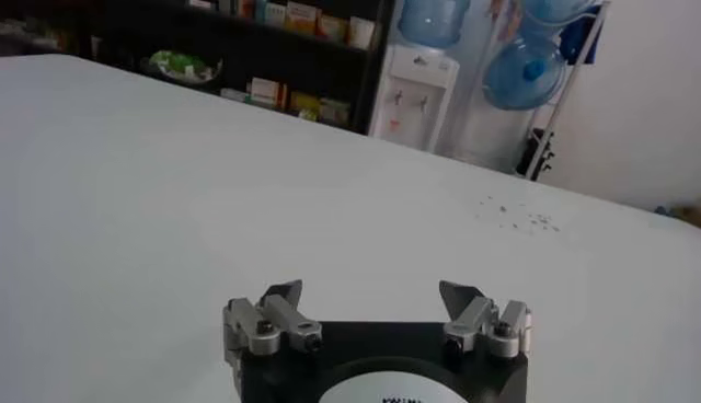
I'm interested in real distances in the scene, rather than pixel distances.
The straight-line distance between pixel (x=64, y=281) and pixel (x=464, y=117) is 177.5 cm.
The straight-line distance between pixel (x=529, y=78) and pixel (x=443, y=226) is 110.1 cm.
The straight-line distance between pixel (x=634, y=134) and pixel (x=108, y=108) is 203.5 cm.
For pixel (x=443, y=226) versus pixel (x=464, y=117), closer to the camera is pixel (x=443, y=226).
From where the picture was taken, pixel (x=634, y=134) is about 167.8 cm away.
